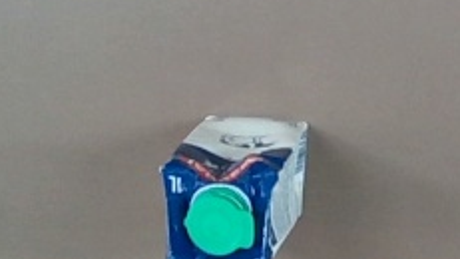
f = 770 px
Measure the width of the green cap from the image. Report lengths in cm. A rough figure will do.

Approximately 4 centimeters.

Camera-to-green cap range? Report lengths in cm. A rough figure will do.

Approximately 41 centimeters.

